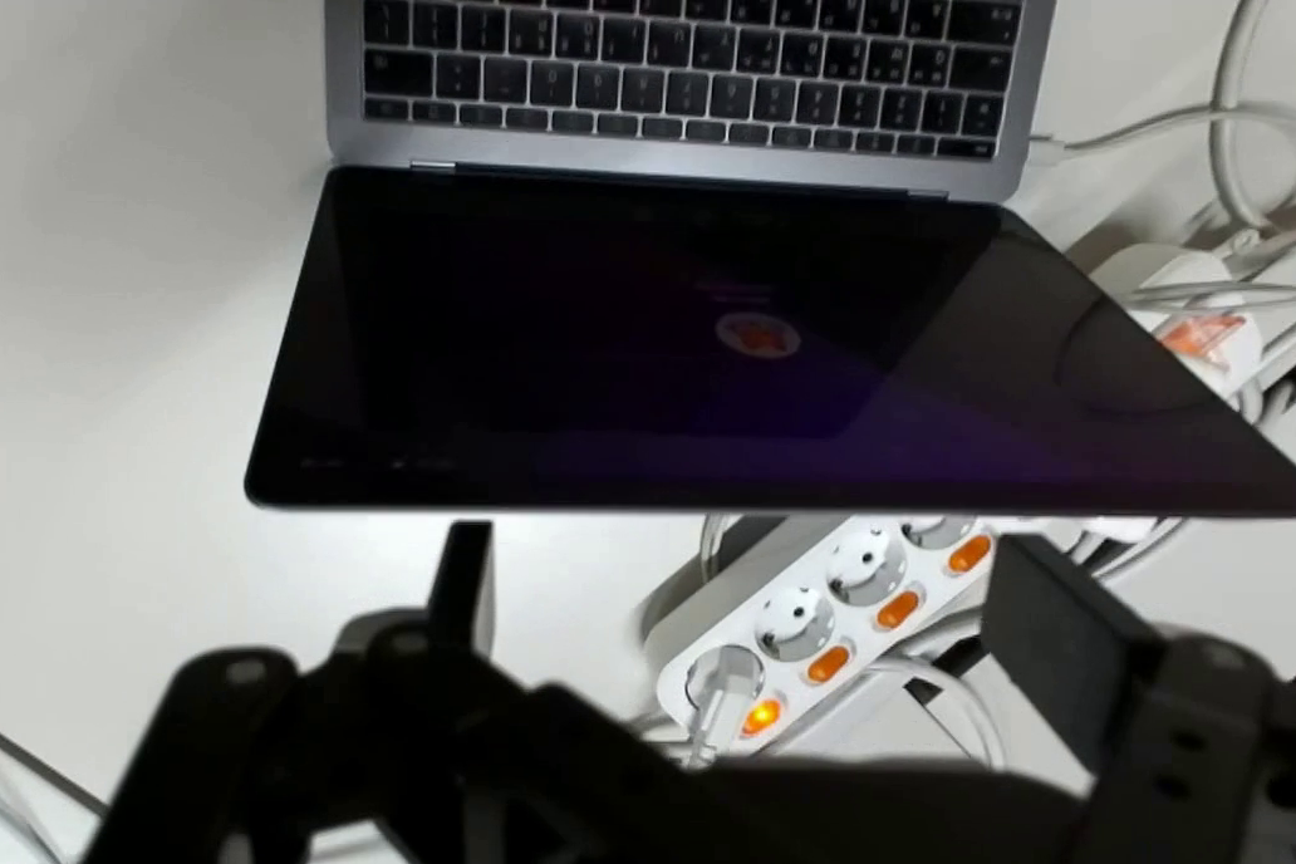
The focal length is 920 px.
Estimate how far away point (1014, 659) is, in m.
0.15
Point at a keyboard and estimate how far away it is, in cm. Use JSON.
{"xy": [850, 77], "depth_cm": 39.0}
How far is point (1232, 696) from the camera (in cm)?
10.7
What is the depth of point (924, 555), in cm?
42.8
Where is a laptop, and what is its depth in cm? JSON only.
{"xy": [683, 293], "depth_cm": 32.4}
